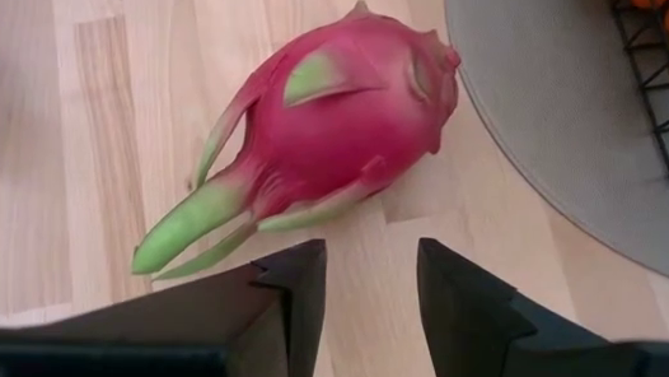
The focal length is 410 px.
- farther target (the point at column 519, row 368, the point at column 656, row 166): The point at column 656, row 166.
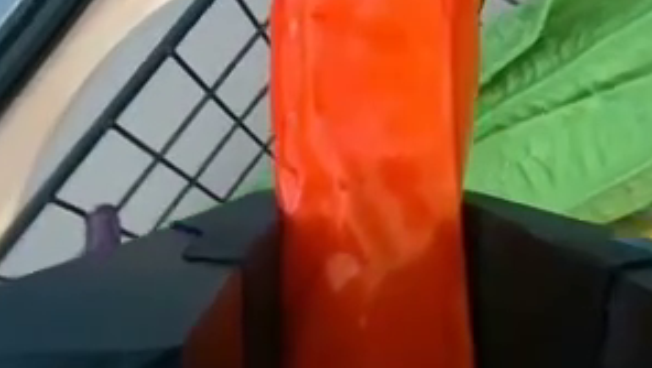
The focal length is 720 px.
- farther target (the point at column 408, row 3, the point at column 635, row 47): The point at column 635, row 47.
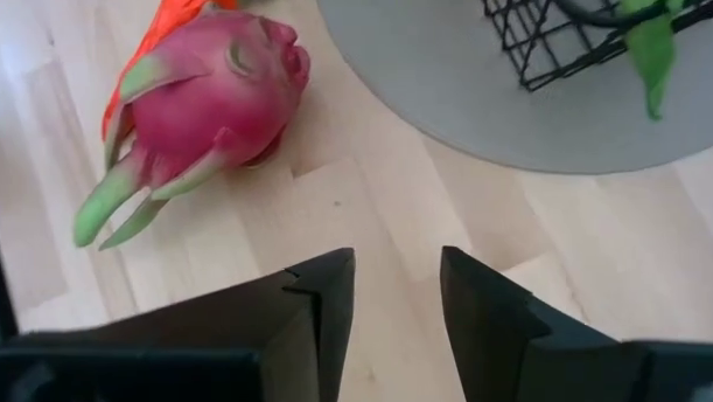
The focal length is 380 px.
- farther target (the point at column 279, row 73, the point at column 21, row 44): The point at column 21, row 44.
